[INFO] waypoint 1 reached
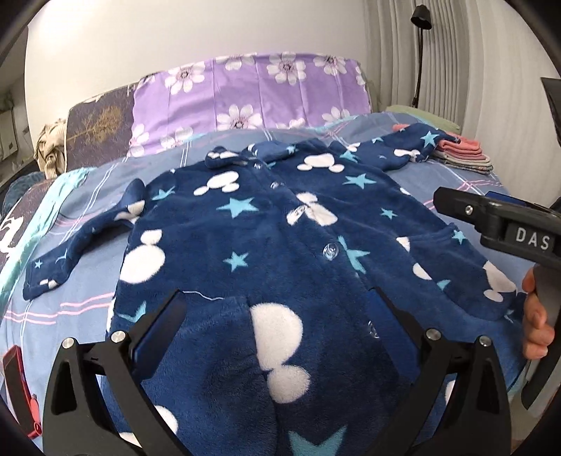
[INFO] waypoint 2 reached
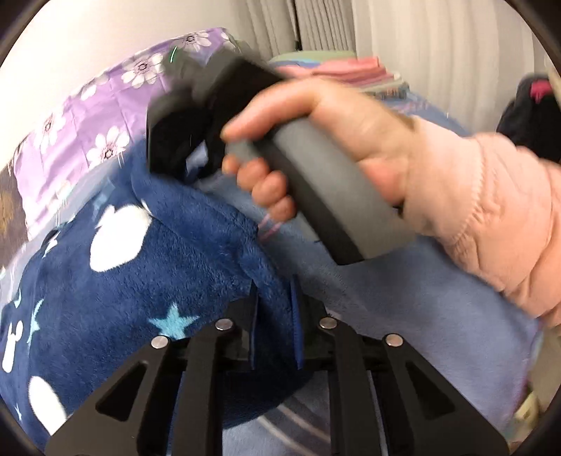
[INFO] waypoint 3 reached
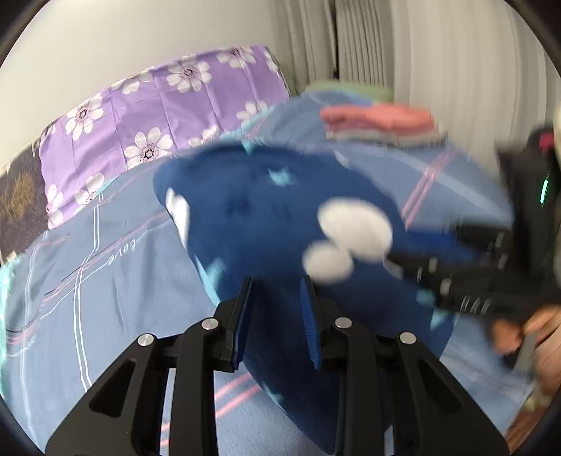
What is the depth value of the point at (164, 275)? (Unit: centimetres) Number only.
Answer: 22.5
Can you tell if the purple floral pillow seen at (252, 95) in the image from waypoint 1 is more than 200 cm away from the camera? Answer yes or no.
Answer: No.
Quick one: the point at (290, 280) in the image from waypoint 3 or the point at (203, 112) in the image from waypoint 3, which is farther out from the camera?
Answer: point at (203, 112) in the image from waypoint 3
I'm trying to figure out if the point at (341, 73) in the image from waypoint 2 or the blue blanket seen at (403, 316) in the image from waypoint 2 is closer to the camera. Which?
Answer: blue blanket seen at (403, 316) in the image from waypoint 2
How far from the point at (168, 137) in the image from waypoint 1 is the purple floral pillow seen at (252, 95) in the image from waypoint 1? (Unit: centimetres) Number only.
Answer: 49.7
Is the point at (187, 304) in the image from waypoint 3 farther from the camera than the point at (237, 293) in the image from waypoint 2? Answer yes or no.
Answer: Yes.
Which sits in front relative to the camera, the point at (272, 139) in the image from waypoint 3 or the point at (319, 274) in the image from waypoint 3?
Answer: point at (319, 274) in the image from waypoint 3
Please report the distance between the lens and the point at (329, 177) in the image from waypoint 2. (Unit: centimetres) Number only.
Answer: 8.8
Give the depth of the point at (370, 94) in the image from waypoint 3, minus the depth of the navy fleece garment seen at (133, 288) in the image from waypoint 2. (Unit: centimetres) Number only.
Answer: 67.5
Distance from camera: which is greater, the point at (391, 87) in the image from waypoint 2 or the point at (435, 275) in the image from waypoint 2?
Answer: point at (391, 87) in the image from waypoint 2
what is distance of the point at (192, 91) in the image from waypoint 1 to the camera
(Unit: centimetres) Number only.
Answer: 92.6
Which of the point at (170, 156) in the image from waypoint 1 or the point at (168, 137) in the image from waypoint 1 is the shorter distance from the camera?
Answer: point at (170, 156) in the image from waypoint 1
